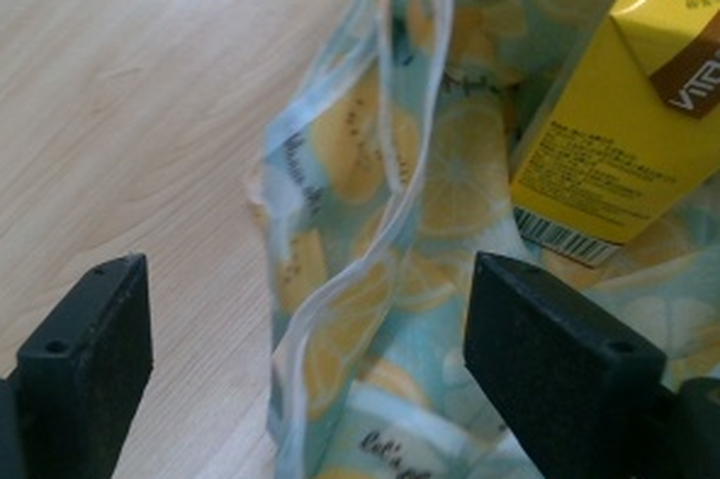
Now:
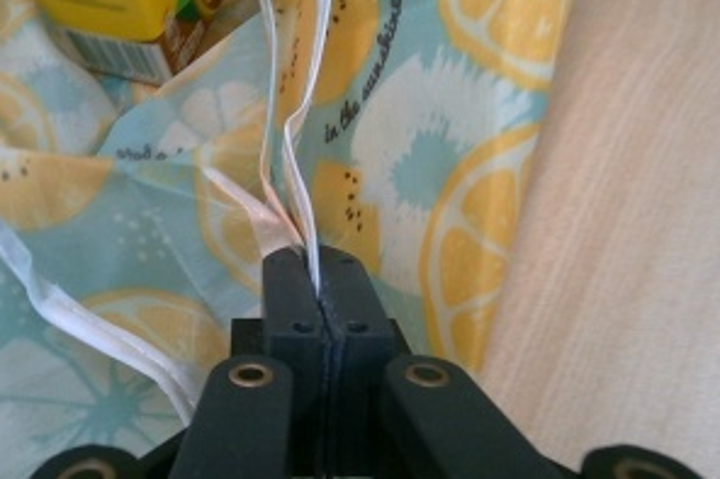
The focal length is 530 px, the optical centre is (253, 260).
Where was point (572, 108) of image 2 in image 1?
out of view
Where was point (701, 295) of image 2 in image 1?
out of view
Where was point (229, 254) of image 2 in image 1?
hidden
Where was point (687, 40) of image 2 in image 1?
out of view
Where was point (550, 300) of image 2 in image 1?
out of view
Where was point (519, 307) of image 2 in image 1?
out of view
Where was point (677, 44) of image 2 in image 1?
out of view
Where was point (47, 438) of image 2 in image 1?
out of view
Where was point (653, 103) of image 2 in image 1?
out of view
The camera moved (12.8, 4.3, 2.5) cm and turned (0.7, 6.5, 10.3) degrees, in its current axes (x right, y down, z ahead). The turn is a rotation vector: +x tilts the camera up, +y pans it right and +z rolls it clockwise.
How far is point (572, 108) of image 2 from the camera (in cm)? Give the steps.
Same point in image 1: out of view, so can't triangulate
Estimated depth ≈ 16.3 cm
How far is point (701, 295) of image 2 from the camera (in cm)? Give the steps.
Same point in image 1: out of view, so can't triangulate
Estimated depth ≈ 14.0 cm
